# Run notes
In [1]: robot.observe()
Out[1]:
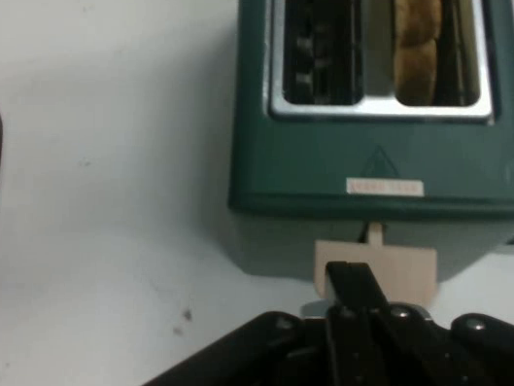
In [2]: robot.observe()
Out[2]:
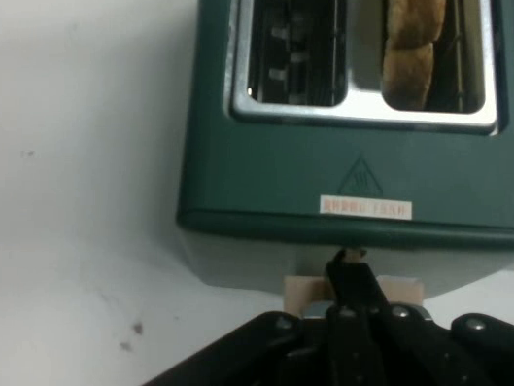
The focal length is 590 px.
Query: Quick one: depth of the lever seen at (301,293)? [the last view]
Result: Maybe 0.181 m.
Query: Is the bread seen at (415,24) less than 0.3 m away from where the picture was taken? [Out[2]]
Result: yes
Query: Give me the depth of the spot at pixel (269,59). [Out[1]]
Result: Somewhere near 0.260 m.
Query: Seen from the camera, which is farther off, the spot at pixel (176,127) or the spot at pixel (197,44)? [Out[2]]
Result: The spot at pixel (176,127).
